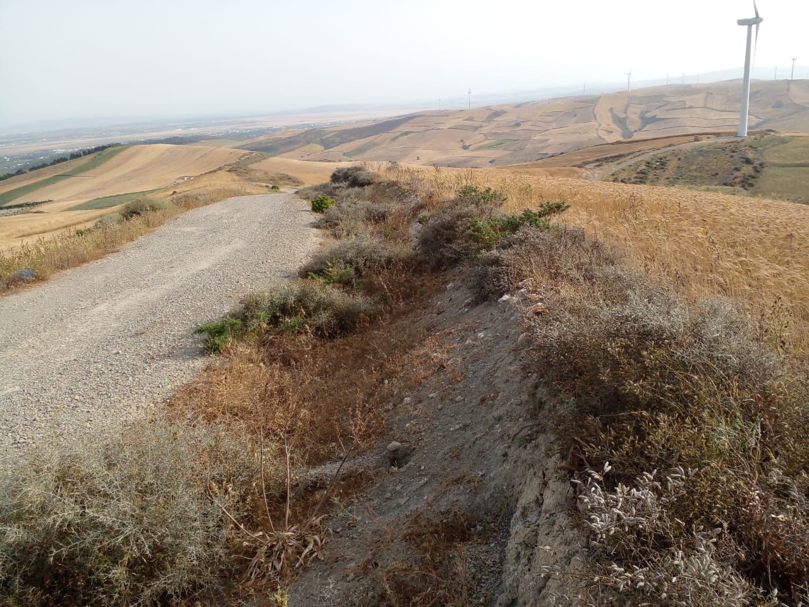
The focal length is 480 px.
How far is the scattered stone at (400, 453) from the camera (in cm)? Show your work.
Opposite edges: (386, 449), (415, 449)
Real size ~ 26.3 cm
Size in pixels = 415 - 386 = 29 px
Depth = focal length * real size / size in pixels = 480 * 26.3 / 29 = 435.3 cm
